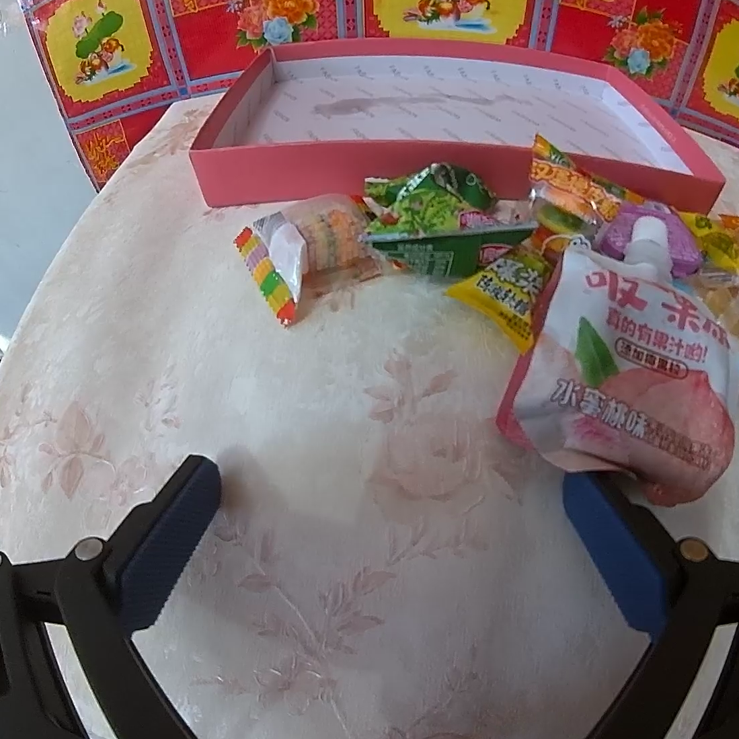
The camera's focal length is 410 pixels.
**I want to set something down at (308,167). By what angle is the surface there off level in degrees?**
87 degrees

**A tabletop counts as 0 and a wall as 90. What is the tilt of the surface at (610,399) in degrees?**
12 degrees

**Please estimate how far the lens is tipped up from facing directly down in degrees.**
29 degrees

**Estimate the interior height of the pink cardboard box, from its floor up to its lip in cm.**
2.8 cm

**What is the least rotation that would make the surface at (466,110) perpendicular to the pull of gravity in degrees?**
0 degrees

